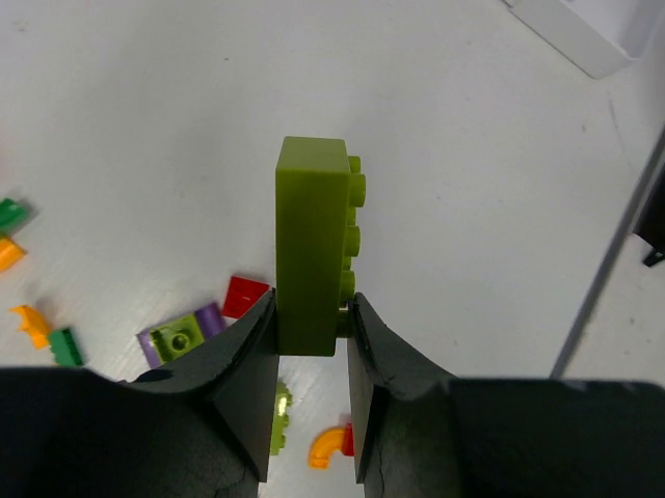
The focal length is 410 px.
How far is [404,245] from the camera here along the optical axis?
371mm

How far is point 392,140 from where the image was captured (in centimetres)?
37.4

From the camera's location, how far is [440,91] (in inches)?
15.35

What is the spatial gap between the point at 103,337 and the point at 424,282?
0.269 m

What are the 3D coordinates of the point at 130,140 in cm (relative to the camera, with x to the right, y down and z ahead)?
(-15.8, -8.8, 31.8)

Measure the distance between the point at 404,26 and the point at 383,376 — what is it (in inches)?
15.55

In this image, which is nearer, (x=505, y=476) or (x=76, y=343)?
(x=505, y=476)

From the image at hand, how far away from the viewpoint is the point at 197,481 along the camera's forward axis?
2.52 inches

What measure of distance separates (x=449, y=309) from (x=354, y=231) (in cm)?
29.0

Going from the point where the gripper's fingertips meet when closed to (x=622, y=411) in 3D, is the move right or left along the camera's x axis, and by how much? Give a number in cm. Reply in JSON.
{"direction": "right", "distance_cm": 2.9}

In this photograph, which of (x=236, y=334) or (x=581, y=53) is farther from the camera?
(x=581, y=53)

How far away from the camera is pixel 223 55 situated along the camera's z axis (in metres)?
0.340

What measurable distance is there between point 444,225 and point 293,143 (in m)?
0.286

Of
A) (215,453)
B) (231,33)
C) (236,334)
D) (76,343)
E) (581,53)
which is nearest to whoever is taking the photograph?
(215,453)

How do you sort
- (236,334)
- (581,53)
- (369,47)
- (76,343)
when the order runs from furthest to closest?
(581,53)
(369,47)
(76,343)
(236,334)

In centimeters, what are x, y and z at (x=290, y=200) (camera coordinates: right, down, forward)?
(-1.0, -1.3, 10.4)

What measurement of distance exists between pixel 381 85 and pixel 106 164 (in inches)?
9.66

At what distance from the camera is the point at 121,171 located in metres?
0.315

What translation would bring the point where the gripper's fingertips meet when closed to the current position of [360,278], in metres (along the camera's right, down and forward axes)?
(0.031, 0.006, 0.209)

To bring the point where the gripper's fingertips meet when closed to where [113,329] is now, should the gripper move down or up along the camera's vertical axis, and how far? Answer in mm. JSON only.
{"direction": "down", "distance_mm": 42}

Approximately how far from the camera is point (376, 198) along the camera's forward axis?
367mm

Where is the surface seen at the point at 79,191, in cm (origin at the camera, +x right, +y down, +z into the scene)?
(-19.2, -4.6, 30.7)

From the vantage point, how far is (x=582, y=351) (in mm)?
409

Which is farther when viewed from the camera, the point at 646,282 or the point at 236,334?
the point at 646,282

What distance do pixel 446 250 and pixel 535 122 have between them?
171 mm

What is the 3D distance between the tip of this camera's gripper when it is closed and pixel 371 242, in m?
0.219

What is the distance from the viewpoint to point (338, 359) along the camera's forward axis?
34.9 cm
